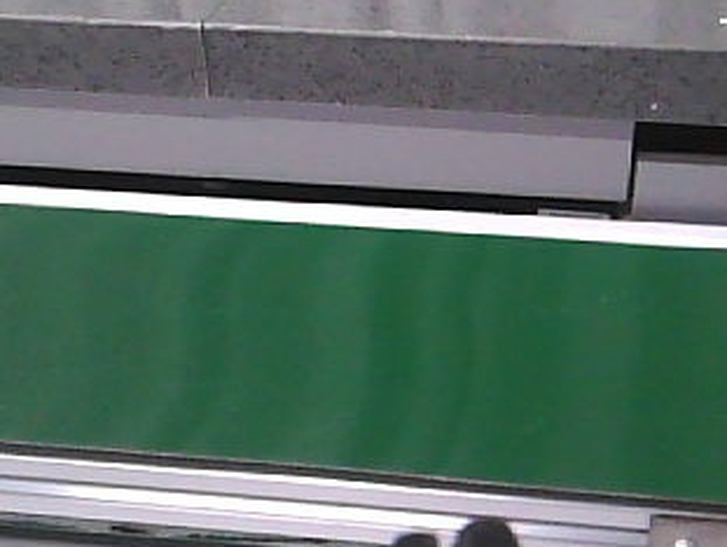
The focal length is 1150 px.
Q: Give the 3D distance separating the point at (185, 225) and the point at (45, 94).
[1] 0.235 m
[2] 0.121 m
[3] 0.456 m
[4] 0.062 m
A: [1]
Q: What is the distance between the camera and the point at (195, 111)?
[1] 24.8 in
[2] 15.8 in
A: [1]
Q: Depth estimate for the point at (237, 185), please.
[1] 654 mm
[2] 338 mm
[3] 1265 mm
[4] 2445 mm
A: [1]
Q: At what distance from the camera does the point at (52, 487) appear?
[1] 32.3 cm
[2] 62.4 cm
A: [1]
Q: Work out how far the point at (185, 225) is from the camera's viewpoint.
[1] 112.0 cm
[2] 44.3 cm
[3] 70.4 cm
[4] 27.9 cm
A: [2]
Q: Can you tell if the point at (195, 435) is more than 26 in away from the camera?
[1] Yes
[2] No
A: [2]
